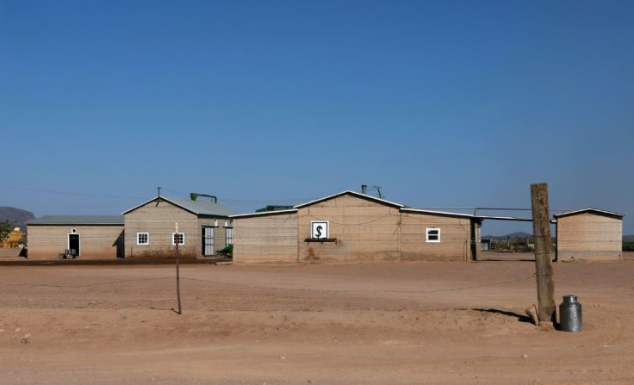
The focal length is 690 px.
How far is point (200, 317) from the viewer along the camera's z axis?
634 inches

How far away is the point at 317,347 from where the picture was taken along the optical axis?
1359 centimetres

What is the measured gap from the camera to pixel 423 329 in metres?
14.7

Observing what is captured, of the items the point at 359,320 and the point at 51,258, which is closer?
the point at 359,320

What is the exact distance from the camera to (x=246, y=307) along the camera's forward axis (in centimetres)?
1845

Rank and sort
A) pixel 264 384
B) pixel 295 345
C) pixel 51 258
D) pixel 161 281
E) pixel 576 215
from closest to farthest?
pixel 264 384 → pixel 295 345 → pixel 161 281 → pixel 576 215 → pixel 51 258

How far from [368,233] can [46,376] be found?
1184 inches

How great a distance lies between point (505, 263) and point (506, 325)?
2355cm

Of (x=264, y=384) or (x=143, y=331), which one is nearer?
(x=264, y=384)

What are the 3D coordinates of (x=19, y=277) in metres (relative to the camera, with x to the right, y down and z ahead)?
(-13.34, 3.82, 30.89)

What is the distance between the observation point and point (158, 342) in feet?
47.8

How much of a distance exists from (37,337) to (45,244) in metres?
44.3

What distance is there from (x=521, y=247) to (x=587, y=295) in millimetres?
51715

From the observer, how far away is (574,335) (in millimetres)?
14125

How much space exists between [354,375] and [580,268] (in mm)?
26038

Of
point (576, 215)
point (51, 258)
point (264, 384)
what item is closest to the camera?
point (264, 384)

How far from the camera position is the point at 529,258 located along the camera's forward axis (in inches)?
1789

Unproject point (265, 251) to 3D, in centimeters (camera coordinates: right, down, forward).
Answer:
(-308, 352, 4141)

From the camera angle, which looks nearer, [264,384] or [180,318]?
[264,384]

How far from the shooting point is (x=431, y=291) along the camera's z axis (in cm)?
2411

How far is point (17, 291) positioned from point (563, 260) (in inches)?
1112

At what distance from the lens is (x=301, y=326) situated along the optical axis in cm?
1515

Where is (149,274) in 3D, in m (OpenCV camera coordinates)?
(-7.93, 3.87, 32.62)
